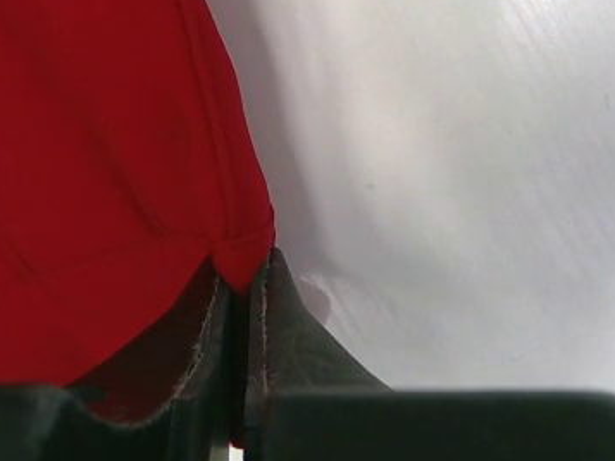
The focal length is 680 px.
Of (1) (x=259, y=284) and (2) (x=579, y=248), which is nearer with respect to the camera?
(1) (x=259, y=284)

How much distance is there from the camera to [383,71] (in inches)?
5.51

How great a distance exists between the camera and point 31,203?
15.7 centimetres

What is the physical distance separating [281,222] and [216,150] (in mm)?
24

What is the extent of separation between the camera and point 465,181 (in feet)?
0.483

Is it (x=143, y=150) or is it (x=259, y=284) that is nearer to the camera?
(x=259, y=284)

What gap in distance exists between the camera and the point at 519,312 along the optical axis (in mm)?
158

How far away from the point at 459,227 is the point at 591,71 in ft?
0.138

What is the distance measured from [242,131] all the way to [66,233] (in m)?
0.051

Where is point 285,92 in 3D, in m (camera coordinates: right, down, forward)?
(-0.005, -0.030, 0.145)

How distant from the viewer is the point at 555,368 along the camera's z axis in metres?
0.163

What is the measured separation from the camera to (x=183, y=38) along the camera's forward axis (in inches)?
5.39

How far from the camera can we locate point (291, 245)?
160 millimetres

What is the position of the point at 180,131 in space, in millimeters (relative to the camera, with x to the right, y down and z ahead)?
(-28, -22, 146)

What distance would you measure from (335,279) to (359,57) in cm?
5.2

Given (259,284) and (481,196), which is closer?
(259,284)

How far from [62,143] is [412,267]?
84 mm

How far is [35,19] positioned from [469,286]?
0.366 ft

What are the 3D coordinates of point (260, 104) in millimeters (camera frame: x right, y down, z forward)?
(-10, -28, 146)

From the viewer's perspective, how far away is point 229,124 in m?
0.143

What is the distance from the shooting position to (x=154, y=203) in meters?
0.153
